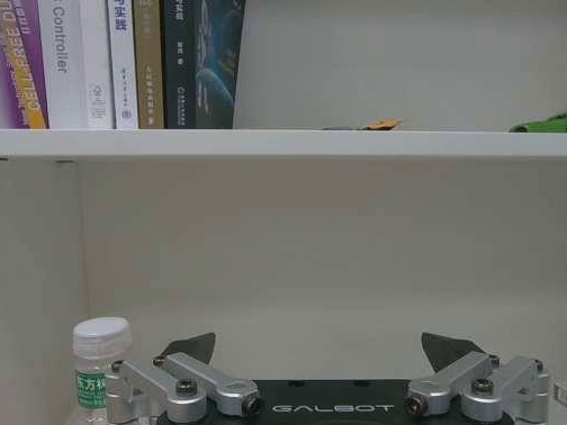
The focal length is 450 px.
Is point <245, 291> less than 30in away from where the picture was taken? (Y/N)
Y

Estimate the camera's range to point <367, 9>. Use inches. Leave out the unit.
21.8

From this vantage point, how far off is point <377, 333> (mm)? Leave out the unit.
594

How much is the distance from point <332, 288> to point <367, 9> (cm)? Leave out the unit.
35.3

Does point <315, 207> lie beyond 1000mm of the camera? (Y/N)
N

